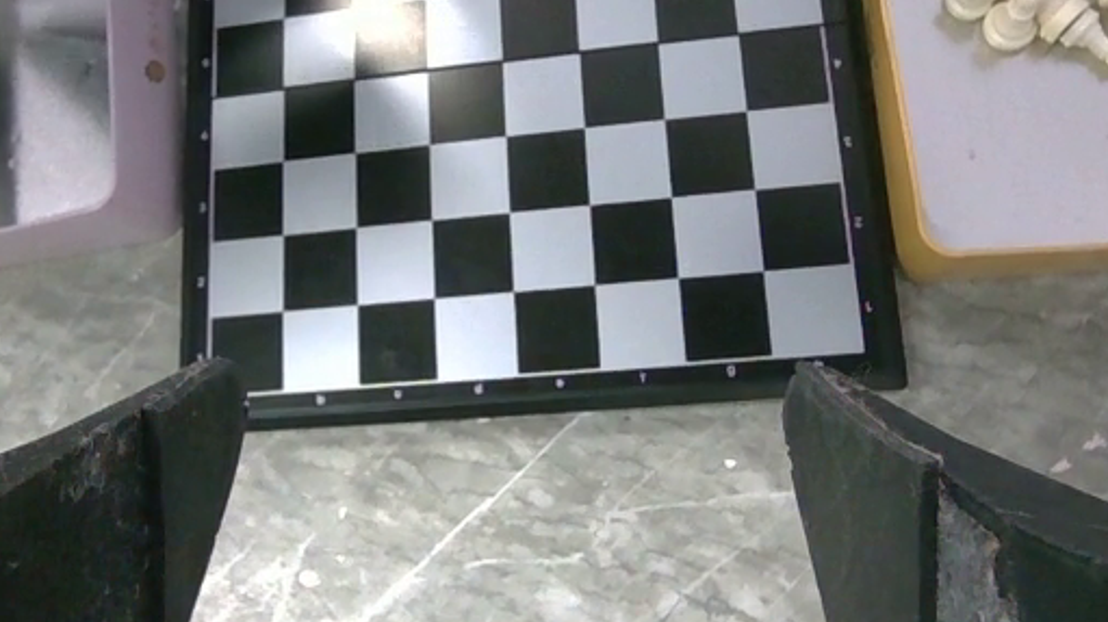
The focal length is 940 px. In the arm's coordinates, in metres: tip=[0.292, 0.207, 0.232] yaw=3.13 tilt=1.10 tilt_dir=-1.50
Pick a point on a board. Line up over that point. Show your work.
Board: at (534, 183)
Spot straight below the gripper: (624, 437)
Gap right in the image ≈ -0.033 m
Gap up in the image ≈ 0.098 m
Image right, in the arm's axes = (cos(yaw), sin(yaw)) = (cos(3.13), sin(3.13)) = (-1.000, 0.012)
Image up, in the arm's axes = (-sin(yaw), cos(yaw)) = (-0.012, -1.000)
Move = gap right · image right + gap up · image up = -0.033 · (-1.000, 0.012) + 0.098 · (-0.012, -1.000) = (0.032, -0.098) m
New position = tip + move = (0.292, 0.207) + (0.032, -0.098) = (0.324, 0.109) m
Distance to move = √(0.032² + (-0.098)²) = 0.103 m
Lined up already (within 0.02 m)? 0.103 ≥ 0.02, so no
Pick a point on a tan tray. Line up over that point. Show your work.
Tan tray: at (1070, 165)
Spot straight below the gripper: (624, 437)
Gap right in the image ≈ 0.171 m
Gap up in the image ≈ 0.100 m
Image right, in the arm's axes = (cos(yaw), sin(yaw)) = (cos(3.13), sin(3.13)) = (-1.000, 0.012)
Image up, in the arm's axes = (-sin(yaw), cos(yaw)) = (-0.012, -1.000)
Move = gap right · image right + gap up · image up = 0.171 · (-1.000, 0.012) + 0.100 · (-0.012, -1.000) = (-0.172, -0.098) m
New position = tip + move = (0.292, 0.207) + (-0.172, -0.098) = (0.120, 0.109) m
Distance to move = √((-0.172)² + (-0.098)²) = 0.198 m
Lined up already (within 0.02 m)? 0.198 ≥ 0.02, so no
